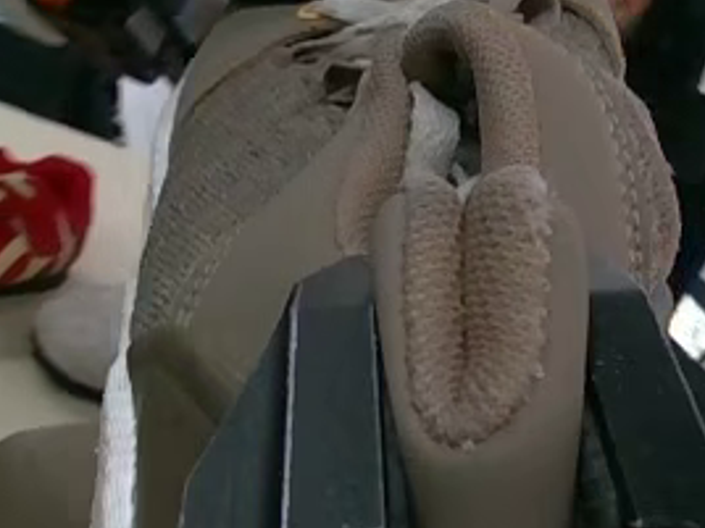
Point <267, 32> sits 0.18 m from the camera.
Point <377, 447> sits 0.06 m from the camera.
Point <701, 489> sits 0.06 m from the camera.
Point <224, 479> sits 0.06 m from the camera.
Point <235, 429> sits 0.07 m from the camera.
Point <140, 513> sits 0.11 m from the camera.
